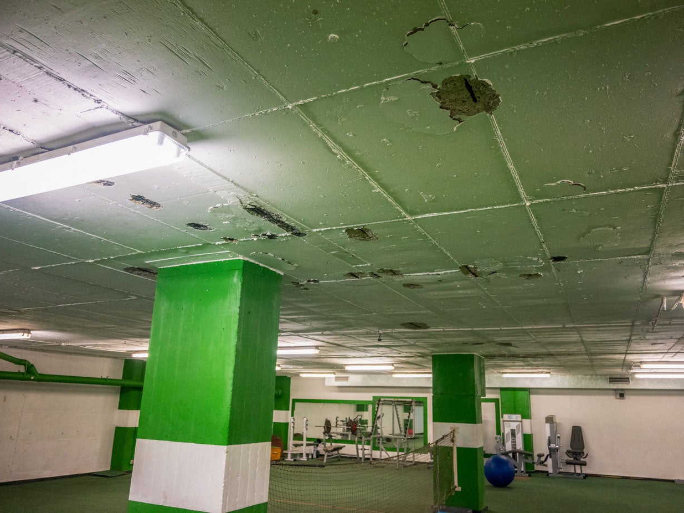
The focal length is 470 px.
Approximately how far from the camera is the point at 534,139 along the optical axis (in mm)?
2181

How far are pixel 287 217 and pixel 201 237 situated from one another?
0.85 metres

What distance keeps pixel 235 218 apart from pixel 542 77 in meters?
2.17

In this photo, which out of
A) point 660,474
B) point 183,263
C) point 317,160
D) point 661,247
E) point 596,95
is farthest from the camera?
point 660,474

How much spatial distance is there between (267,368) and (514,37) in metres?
3.39

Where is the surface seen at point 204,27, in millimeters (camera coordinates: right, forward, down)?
(-472, 1623, -787)

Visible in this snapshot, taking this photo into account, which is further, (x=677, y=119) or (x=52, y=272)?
(x=52, y=272)

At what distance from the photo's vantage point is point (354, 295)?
5.37m

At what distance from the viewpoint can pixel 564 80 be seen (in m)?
1.78

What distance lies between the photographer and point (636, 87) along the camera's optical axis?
5.91ft

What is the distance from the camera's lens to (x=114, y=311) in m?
6.87

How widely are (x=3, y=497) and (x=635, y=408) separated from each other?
56.8 ft

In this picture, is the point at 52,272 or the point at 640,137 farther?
the point at 52,272

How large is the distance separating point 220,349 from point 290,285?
4.32ft

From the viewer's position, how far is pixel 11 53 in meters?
1.76

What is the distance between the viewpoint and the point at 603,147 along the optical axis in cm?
221

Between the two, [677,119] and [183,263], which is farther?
[183,263]

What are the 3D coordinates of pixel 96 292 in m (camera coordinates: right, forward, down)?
(-2.94, 5.68, 0.43)

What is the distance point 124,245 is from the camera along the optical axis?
13.0 ft

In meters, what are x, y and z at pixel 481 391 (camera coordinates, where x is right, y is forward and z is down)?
(3.11, 10.40, 3.02)

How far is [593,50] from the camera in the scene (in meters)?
1.63

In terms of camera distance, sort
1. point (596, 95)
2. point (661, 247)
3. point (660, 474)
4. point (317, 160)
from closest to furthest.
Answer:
point (596, 95) → point (317, 160) → point (661, 247) → point (660, 474)

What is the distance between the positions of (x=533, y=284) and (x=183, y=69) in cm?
394
